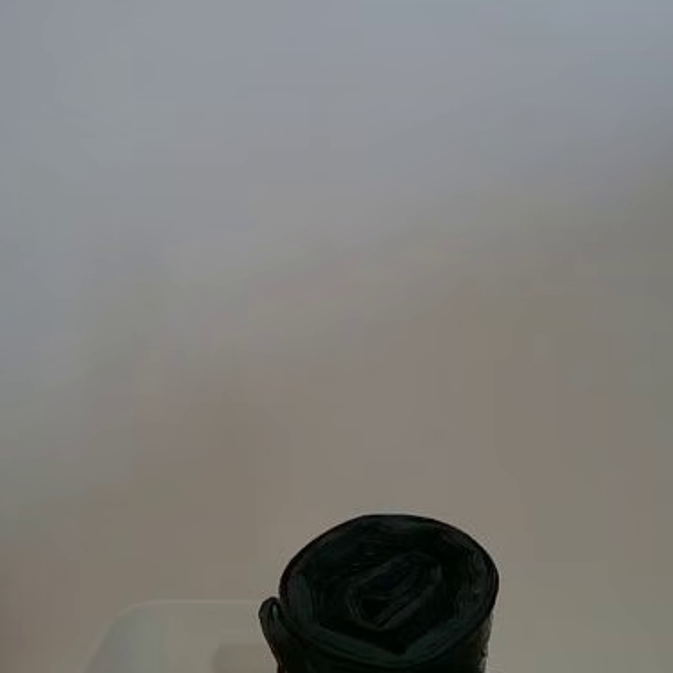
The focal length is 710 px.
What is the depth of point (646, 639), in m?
0.521
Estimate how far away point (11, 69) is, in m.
0.401
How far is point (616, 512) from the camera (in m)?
0.488
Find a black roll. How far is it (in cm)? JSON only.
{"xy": [375, 625], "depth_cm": 12.1}
